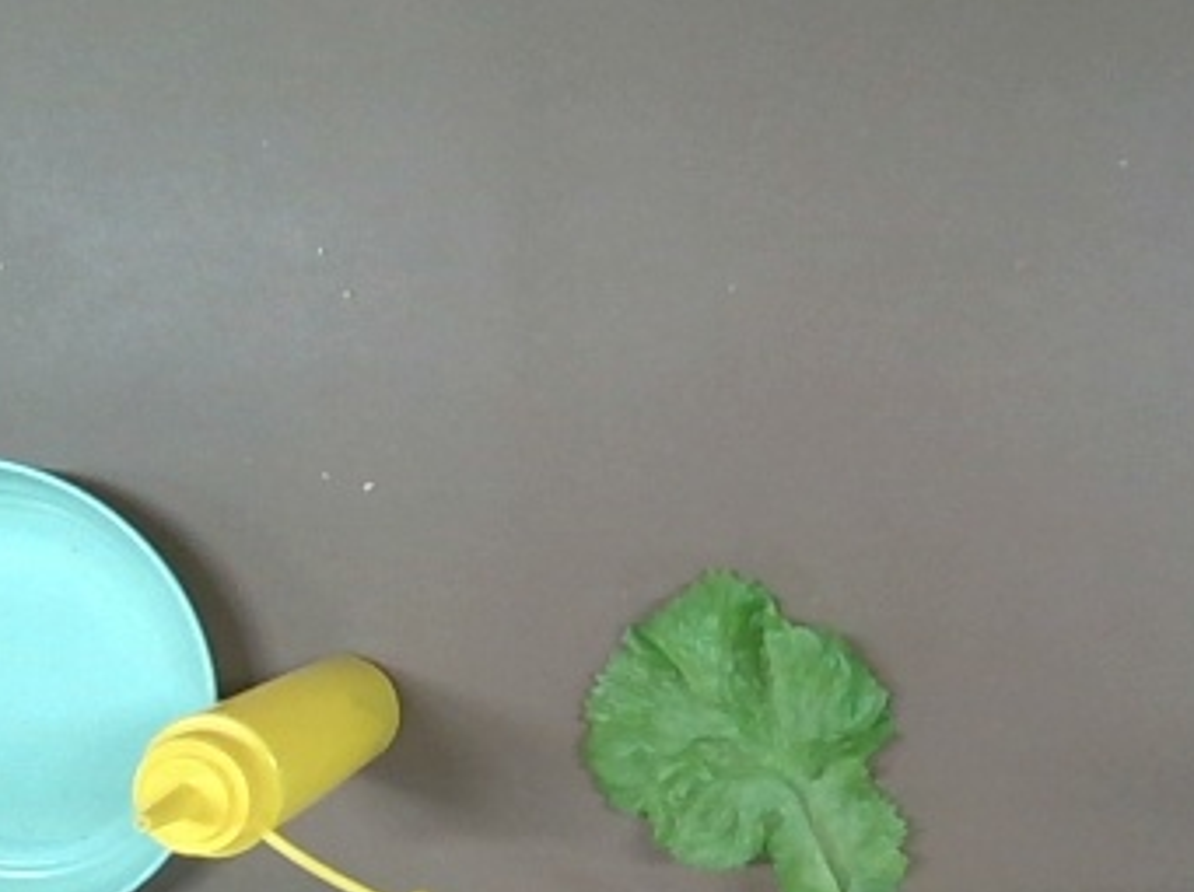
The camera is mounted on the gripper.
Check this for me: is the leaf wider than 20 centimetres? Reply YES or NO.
NO
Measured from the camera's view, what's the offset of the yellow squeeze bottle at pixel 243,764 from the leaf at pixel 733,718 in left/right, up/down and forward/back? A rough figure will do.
left by 15 centimetres, down by 1 centimetre, back by 13 centimetres
